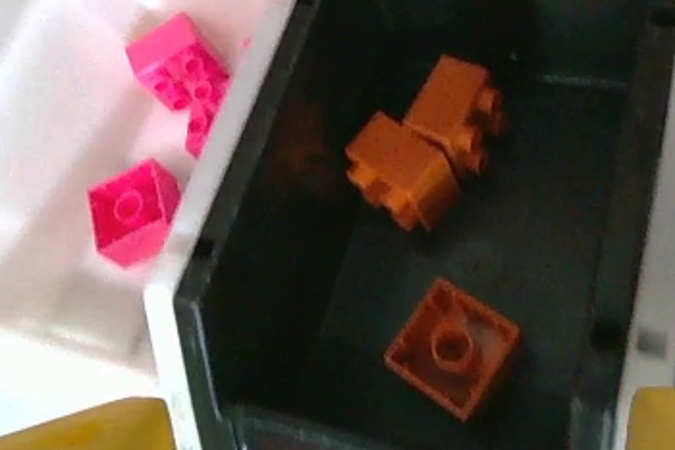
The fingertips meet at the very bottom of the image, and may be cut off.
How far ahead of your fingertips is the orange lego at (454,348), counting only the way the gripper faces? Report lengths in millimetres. about 122 millimetres
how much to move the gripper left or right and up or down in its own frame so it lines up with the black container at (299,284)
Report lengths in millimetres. left: 29 millimetres; down: 82 millimetres
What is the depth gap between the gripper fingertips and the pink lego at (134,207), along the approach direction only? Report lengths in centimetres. about 20.0 centimetres
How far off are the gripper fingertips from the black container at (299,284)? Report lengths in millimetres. about 167 millimetres
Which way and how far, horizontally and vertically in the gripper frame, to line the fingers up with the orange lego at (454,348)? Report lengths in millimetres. right: 21 millimetres; down: 92 millimetres
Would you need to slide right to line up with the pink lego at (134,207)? no
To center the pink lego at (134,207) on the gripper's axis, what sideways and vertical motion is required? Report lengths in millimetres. left: 103 millimetres; down: 86 millimetres
